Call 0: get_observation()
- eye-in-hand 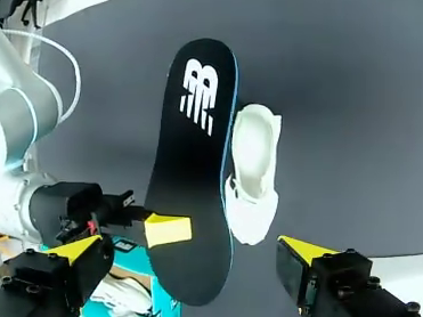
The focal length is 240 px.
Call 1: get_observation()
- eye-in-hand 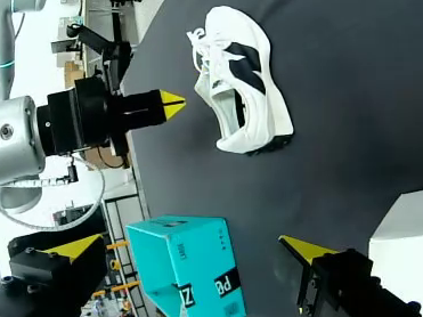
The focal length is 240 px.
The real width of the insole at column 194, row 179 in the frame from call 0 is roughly 2.6 inches.
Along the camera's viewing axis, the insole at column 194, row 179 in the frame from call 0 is 7.8 inches out.
